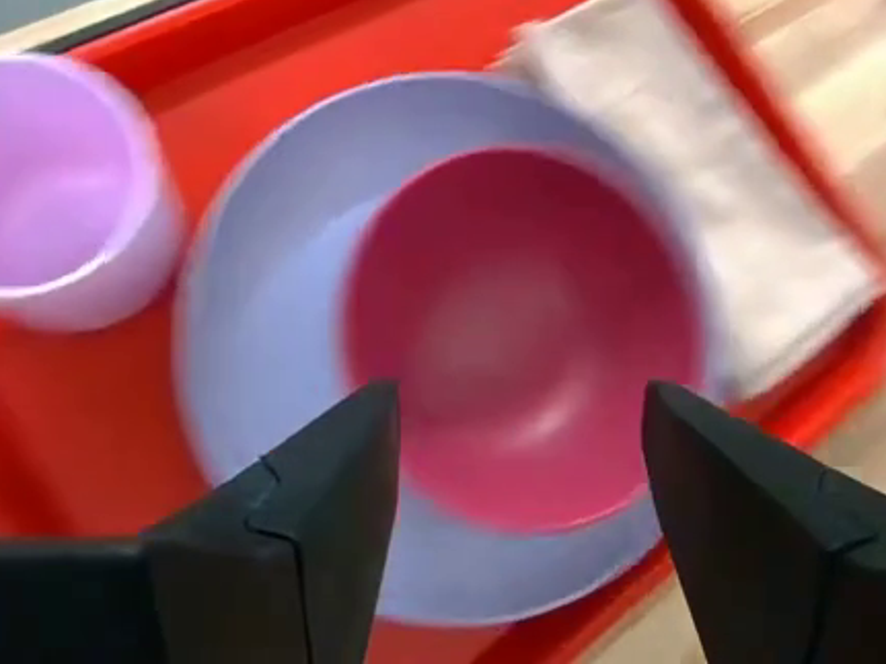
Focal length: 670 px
**Seen from the wrist camera, if a straight sideways move brings the gripper against the cup, which side of the cup, right or left, stays untouched?**
left

**Someone directly behind the camera, looking where it looks, wants to face the cup. Should they turn left or right?**
left

